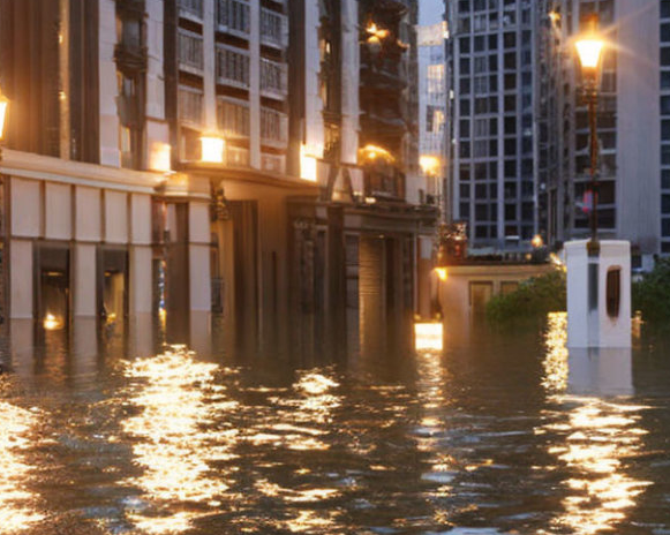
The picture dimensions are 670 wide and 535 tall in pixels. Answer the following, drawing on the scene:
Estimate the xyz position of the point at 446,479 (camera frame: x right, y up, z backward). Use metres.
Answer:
(0.82, -1.55, -11.10)

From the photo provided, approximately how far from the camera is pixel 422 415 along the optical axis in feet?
52.6

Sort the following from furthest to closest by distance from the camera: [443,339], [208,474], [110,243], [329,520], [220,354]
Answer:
1. [110,243]
2. [443,339]
3. [220,354]
4. [208,474]
5. [329,520]

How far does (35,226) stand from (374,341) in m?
14.4

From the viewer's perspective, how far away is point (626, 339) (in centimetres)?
2960

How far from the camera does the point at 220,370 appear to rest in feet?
78.6

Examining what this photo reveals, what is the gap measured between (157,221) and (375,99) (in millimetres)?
25440

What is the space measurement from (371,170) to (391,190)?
9.84 feet

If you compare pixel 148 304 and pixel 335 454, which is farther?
pixel 148 304

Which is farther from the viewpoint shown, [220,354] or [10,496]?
[220,354]

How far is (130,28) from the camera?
53414 millimetres

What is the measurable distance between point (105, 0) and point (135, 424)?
1507 inches

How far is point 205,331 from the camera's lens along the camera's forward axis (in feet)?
138

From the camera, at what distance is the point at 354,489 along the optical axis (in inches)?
417

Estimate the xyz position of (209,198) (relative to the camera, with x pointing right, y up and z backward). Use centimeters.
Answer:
(-484, 264, -5803)

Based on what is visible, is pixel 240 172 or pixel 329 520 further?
pixel 240 172

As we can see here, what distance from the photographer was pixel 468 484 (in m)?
10.8

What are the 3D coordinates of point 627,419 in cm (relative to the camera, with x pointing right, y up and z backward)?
(299, -155, -1546)

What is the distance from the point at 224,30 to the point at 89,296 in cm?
1739

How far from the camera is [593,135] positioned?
27332 millimetres

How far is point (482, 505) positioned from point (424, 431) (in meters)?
4.55

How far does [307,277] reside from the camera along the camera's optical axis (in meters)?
65.3

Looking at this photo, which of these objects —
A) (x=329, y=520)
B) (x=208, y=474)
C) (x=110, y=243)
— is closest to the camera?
(x=329, y=520)
